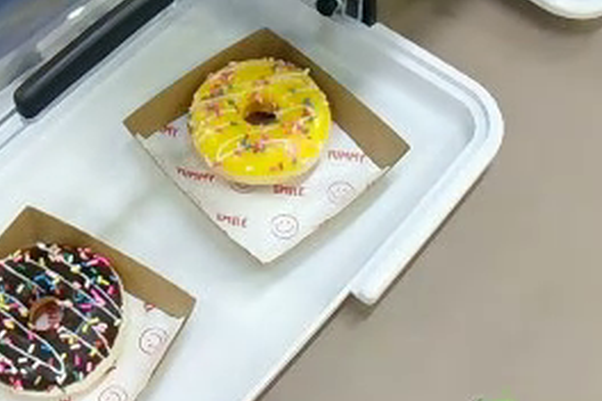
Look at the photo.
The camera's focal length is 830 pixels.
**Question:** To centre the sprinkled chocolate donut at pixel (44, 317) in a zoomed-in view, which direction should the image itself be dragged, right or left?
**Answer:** right

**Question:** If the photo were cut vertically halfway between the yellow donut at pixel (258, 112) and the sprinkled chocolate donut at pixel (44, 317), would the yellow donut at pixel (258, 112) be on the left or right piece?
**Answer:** right

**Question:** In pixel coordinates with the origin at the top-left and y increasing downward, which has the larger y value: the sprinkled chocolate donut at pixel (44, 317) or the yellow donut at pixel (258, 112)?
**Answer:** the sprinkled chocolate donut

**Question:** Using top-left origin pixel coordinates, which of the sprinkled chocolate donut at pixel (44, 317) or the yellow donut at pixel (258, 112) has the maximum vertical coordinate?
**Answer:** the sprinkled chocolate donut

